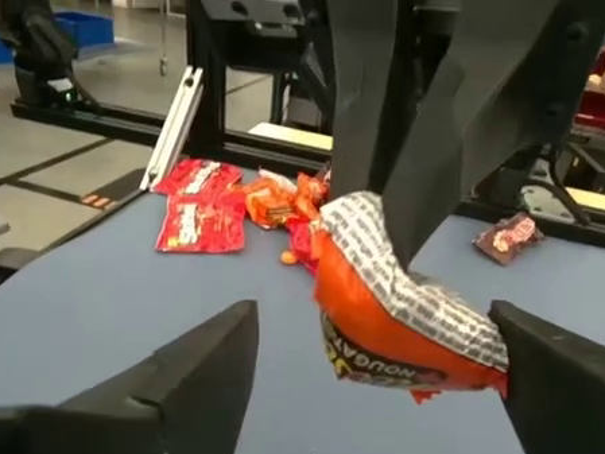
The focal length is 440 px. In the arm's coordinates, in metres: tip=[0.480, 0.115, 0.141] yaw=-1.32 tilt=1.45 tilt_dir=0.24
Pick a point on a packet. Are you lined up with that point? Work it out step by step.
Packet: at (398, 321)
Where the gripper would land if lowered vertically: (375, 318)
Gap right in the picture ≈ 0.000 m
Gap up in the picture ≈ -0.022 m
Picture right, in the arm's axes = (cos(yaw), sin(yaw)) = (cos(-1.32), sin(-1.32)) = (0.248, -0.969)
Picture up, in the arm's axes = (-sin(yaw), cos(yaw)) = (0.969, 0.248)
Move = gap right * picture right + gap up * picture up = 0.000 * (0.248, -0.969) + (-0.022) * (0.969, 0.248) = (-0.021, -0.005) m
New position = tip + move = (0.480, 0.115) + (-0.021, -0.005) = (0.459, 0.110) m
Distance to move = sqrt((-0.021)^2 + (-0.005)^2) = 0.022 m
Lined up (within 0.02 m)? 0.022 >= 0.02, so no
